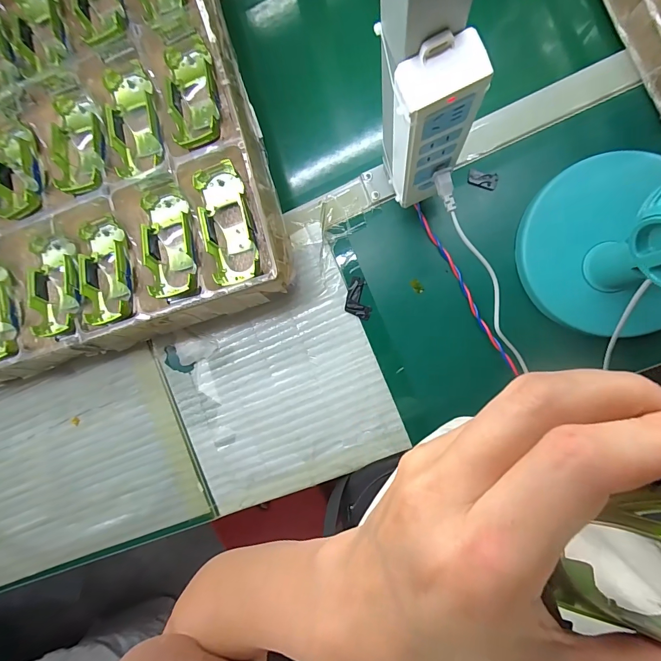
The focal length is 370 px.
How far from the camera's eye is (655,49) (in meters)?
0.382

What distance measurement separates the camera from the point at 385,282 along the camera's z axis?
18.07 inches

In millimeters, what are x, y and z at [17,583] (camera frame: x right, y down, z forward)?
(-469, 380, 550)

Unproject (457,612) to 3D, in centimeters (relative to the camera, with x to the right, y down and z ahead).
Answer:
(3.1, 6.8, 8.8)

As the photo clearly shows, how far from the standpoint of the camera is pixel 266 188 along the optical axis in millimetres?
404

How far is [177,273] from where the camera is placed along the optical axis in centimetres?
44.0

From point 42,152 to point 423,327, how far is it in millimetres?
526

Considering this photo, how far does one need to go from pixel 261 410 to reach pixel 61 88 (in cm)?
46.2

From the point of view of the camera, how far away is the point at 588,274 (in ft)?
1.305

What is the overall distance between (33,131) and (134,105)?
0.130 m

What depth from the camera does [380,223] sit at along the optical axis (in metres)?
0.457

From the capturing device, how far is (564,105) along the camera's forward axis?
17.08 inches

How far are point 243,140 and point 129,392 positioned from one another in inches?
14.71

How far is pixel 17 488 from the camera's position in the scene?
20.98 inches

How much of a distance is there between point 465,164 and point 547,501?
446 millimetres

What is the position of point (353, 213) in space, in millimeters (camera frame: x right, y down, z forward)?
(29, -148, 462)

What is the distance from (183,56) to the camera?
42.9 cm

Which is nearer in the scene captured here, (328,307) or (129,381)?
(328,307)

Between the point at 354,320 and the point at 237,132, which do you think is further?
the point at 354,320

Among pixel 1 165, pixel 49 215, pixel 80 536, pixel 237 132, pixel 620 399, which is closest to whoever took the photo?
pixel 620 399

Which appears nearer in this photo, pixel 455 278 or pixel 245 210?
pixel 245 210

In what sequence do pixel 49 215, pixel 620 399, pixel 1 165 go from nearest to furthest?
pixel 620 399 → pixel 49 215 → pixel 1 165

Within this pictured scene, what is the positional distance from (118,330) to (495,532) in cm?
43.2
